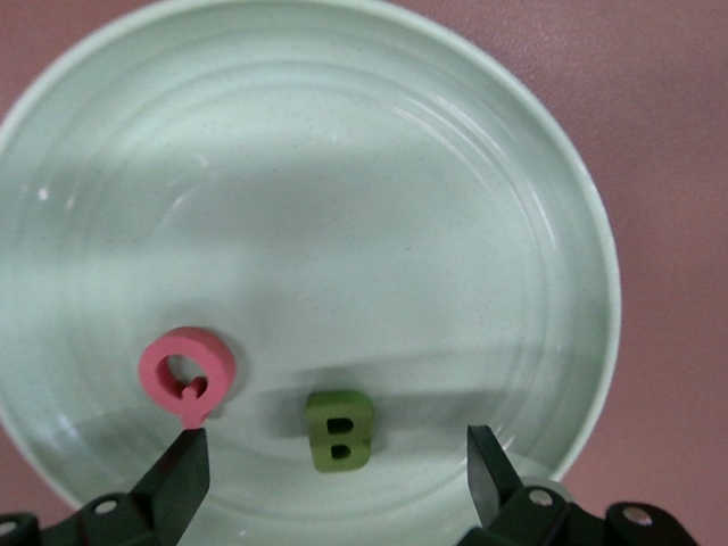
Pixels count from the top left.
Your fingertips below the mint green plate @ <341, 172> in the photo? Yes
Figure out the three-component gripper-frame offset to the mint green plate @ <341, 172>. Right by 3 mm, up by 94 mm, back by 13 mm
